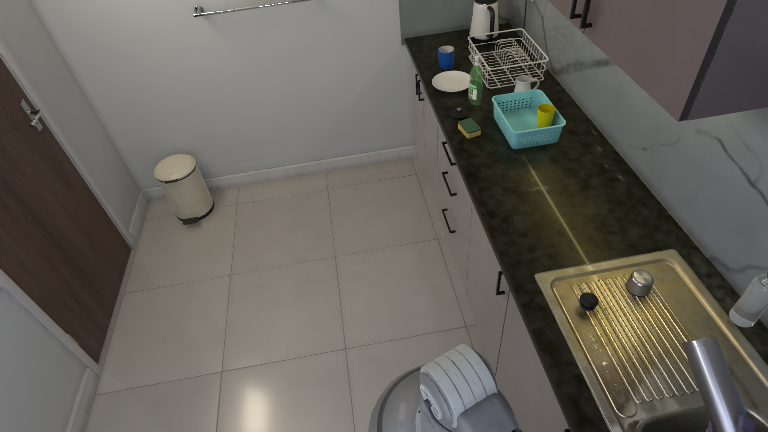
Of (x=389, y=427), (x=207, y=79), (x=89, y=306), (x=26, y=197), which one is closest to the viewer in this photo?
(x=389, y=427)

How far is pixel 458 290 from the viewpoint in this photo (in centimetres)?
254.6

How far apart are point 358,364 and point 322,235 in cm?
89.2

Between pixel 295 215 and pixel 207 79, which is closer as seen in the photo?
pixel 207 79

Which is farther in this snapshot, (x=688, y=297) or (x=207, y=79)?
(x=207, y=79)

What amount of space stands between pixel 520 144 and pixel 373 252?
1.147 meters

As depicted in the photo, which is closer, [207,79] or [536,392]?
[536,392]

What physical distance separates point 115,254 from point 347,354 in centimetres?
148.6

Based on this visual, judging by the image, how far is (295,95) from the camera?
2.924m

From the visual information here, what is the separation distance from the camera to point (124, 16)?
8.107 ft

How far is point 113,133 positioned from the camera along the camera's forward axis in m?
2.910

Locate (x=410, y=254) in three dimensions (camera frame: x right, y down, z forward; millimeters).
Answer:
(151, 219, 2750)

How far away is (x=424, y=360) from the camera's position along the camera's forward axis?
2.278 m

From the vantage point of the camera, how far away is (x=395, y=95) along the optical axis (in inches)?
119.35

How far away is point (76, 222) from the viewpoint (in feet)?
7.960

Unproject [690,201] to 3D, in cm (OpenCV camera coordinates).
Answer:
(98.0, -4.6, 154.5)

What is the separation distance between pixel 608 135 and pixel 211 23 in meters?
2.043

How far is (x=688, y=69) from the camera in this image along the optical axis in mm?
999

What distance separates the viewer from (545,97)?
2.057m

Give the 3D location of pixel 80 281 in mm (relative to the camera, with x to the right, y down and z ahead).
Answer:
(-1492, 322, 2375)

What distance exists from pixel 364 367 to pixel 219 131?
5.638ft

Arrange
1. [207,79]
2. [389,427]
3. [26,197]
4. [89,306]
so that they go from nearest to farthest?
1. [389,427]
2. [26,197]
3. [89,306]
4. [207,79]

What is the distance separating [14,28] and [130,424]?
1872 millimetres
